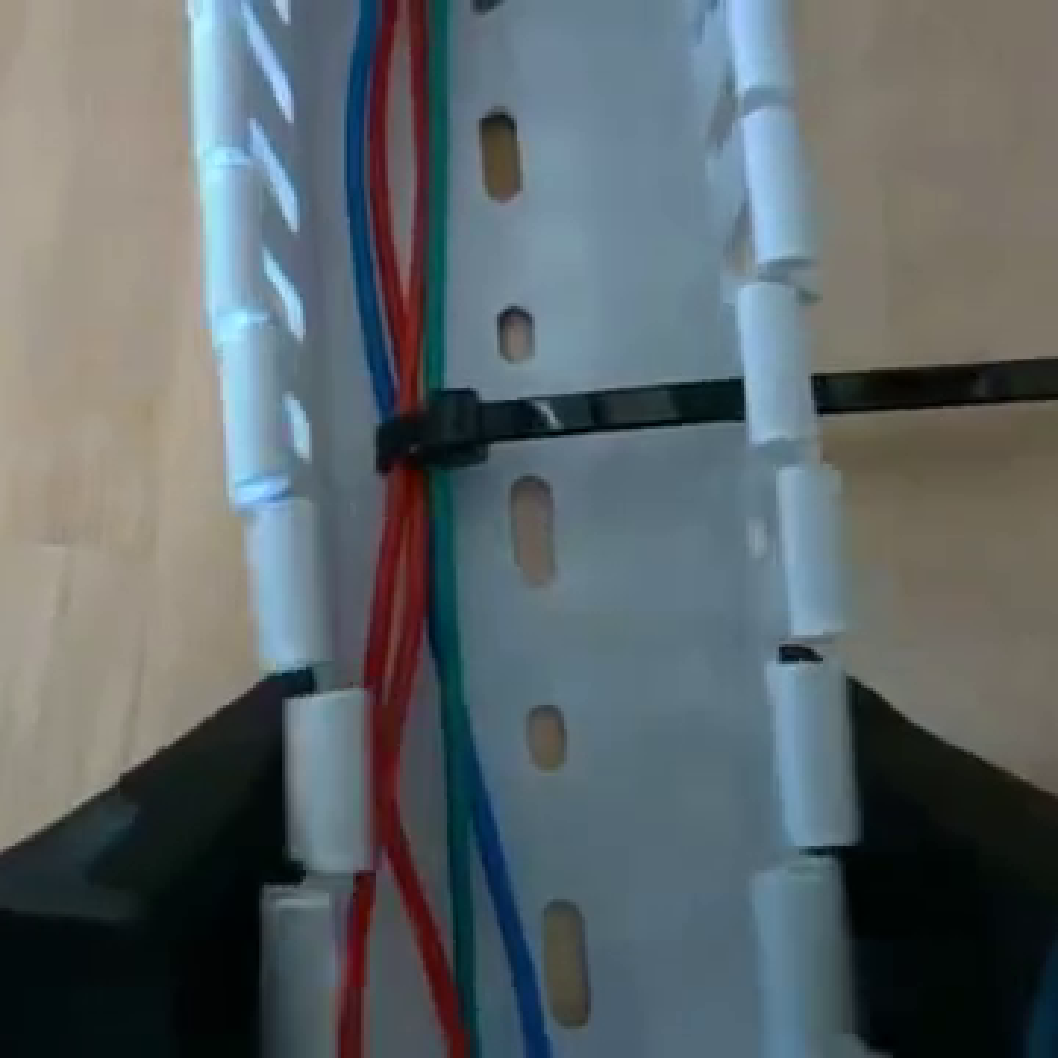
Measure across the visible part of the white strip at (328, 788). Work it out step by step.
True span: about 1.6 cm
Edge pixels: (326, 692), (330, 871)
Span in the image = sqrt((330 - 326)^2 + (871 - 692)^2) = 179 px
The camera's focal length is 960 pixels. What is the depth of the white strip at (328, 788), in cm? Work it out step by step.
Depth = focal length * true span / span in the image = 960 * 1.6 / 179 = 8.6 cm
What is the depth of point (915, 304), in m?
0.102
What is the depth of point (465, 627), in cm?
10.8
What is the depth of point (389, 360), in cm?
11.2
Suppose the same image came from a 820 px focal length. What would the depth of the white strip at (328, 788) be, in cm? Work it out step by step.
Depth = focal length * true span / span in the image = 820 * 1.6 / 179 = 7.3 cm
